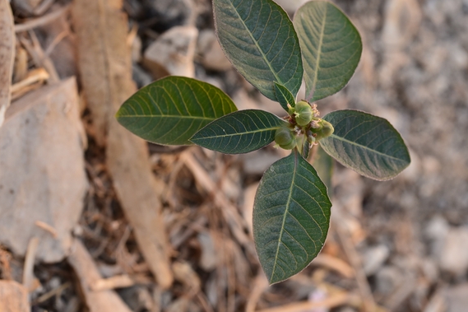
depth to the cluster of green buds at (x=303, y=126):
18.7 cm
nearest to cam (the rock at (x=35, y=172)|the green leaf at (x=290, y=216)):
the green leaf
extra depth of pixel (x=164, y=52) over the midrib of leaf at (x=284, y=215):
7.7 cm
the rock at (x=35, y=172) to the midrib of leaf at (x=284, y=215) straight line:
9.4 cm
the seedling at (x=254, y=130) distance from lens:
18.6 cm
